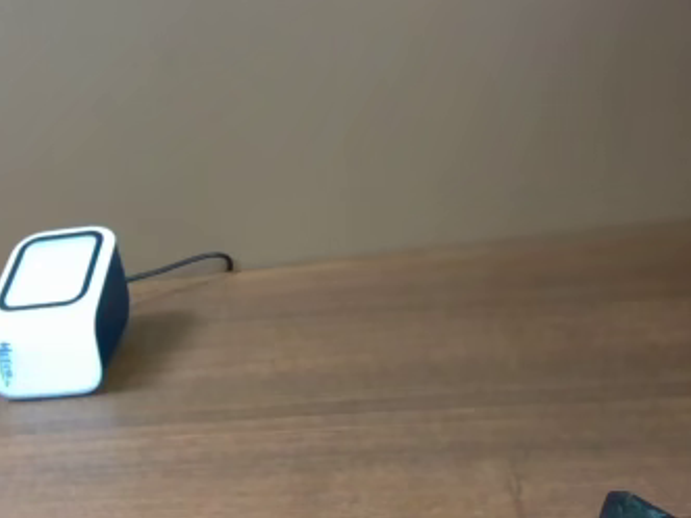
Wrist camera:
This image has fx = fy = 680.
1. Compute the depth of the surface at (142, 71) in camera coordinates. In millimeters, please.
569 mm
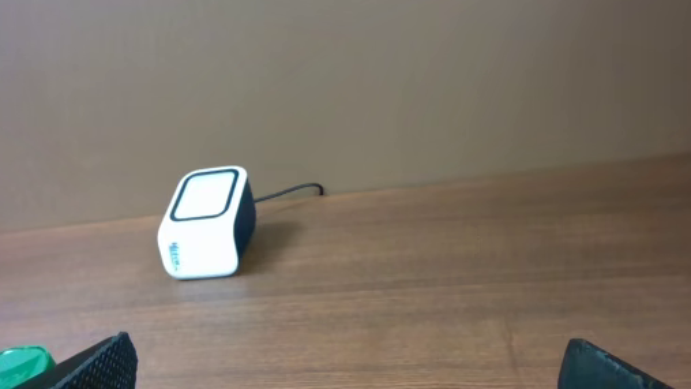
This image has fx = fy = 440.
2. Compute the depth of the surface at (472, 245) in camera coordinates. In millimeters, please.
474 mm
